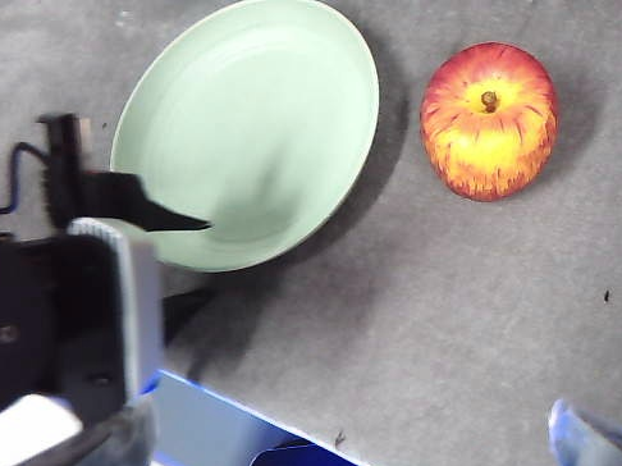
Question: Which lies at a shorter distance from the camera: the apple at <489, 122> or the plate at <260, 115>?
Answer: I'd say the apple.

